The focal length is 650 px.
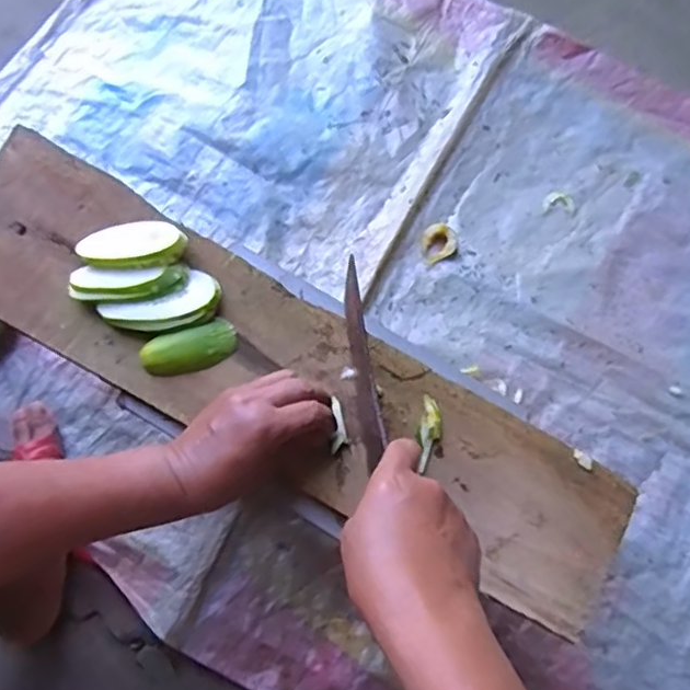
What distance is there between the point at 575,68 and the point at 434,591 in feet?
2.687

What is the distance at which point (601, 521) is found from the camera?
1.717 feet

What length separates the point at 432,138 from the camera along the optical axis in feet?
2.843

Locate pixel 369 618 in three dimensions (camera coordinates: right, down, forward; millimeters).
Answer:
(13, 142, 335)

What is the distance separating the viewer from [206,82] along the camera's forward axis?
86.5 centimetres

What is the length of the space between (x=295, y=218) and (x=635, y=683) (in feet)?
2.121

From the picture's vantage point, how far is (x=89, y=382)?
0.738 m

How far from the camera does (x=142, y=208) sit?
0.582 meters

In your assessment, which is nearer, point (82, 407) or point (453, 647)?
point (453, 647)

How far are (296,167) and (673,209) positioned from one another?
0.493 m

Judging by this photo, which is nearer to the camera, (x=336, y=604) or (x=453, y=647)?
(x=453, y=647)

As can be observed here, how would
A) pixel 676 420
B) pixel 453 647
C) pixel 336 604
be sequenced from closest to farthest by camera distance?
1. pixel 453 647
2. pixel 336 604
3. pixel 676 420

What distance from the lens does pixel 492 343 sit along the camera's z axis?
78.9cm

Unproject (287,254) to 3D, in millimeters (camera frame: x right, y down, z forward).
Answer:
(-72, -112, 809)

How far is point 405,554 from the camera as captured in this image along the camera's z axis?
347mm

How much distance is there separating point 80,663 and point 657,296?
2.572ft

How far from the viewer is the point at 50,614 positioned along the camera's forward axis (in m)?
0.613

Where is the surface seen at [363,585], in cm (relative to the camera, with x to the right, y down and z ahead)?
(1.0, 12.8, 34.4)

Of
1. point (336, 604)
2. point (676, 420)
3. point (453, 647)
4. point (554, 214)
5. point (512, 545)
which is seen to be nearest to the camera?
point (453, 647)

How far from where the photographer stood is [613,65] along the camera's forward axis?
91.5 centimetres

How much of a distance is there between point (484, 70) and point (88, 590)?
0.814 m

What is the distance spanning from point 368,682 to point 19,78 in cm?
86.0

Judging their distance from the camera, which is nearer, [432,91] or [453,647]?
[453,647]
